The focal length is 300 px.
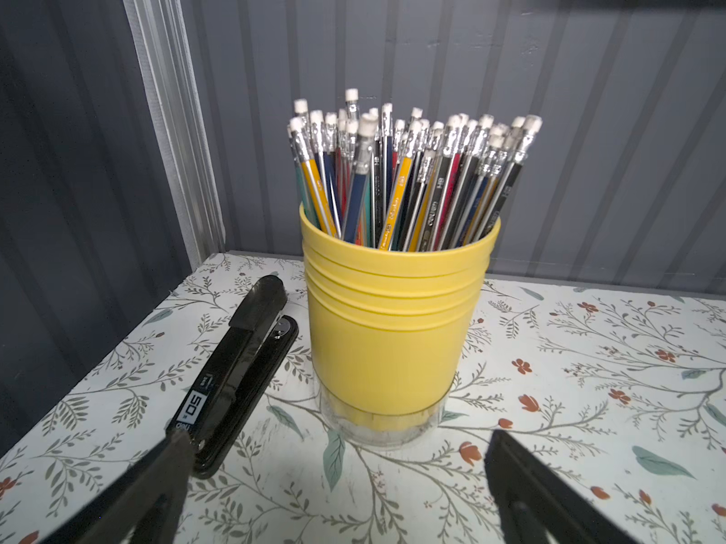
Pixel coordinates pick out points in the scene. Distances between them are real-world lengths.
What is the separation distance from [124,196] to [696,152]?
2.087ft

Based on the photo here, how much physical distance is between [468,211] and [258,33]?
1.091 feet

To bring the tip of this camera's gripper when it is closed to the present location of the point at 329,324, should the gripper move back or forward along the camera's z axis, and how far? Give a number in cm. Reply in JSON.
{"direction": "forward", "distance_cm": 7.6}

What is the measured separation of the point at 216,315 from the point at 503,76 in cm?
40.1

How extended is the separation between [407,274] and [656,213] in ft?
1.434

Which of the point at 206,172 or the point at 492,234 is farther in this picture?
the point at 206,172

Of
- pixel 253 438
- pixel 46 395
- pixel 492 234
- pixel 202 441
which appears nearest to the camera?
pixel 492 234

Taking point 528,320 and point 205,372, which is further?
point 528,320

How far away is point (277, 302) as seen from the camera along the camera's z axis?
271 millimetres

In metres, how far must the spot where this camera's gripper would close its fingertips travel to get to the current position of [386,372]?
0.079

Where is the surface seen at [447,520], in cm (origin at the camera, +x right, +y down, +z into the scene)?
(5.1, 14.3, 19.2)

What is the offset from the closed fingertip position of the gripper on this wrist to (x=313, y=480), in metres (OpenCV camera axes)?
(-0.025, 0.081, 0.108)

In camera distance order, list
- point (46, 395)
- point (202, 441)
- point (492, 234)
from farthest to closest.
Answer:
point (46, 395) > point (202, 441) > point (492, 234)

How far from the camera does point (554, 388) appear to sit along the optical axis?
0.916 ft

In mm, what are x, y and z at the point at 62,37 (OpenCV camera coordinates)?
(-266, -195, 247)

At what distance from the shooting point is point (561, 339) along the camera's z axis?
33.1 centimetres

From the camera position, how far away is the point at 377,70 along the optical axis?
1.146 ft

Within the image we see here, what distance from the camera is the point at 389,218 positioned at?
18.4 cm

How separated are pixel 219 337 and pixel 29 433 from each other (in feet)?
0.489

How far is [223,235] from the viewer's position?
0.464 meters

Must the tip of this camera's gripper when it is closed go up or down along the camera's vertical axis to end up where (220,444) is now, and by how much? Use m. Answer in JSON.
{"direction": "down", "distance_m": 0.064}

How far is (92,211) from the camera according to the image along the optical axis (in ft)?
0.922

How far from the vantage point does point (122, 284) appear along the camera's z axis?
1.044ft

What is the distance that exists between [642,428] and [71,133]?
21.12 inches

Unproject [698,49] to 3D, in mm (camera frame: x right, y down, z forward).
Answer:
(325, -204, 328)

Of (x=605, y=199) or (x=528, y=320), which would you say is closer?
(x=528, y=320)

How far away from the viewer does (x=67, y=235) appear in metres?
0.259
